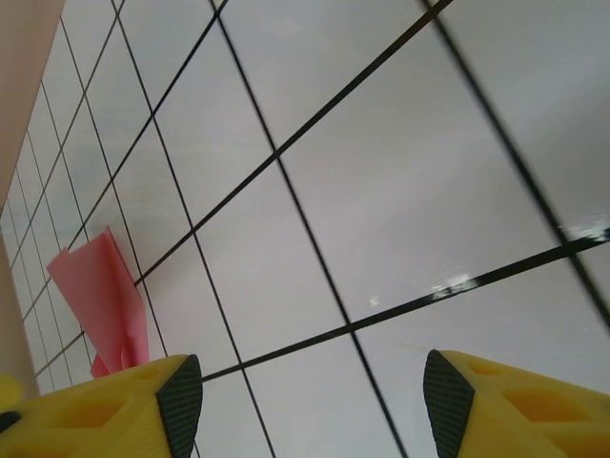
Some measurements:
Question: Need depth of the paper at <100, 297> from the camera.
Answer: 34.7 cm

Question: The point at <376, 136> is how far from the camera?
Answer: 16.7 cm

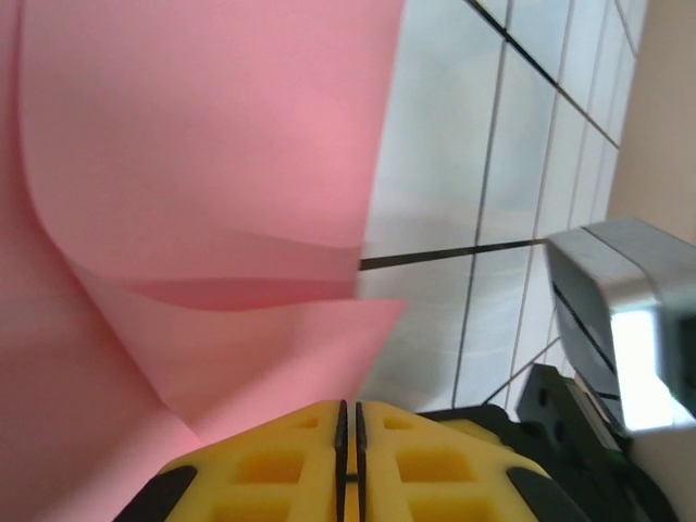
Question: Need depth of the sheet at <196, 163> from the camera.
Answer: 8.8 cm

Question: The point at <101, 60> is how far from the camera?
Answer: 7.2 cm

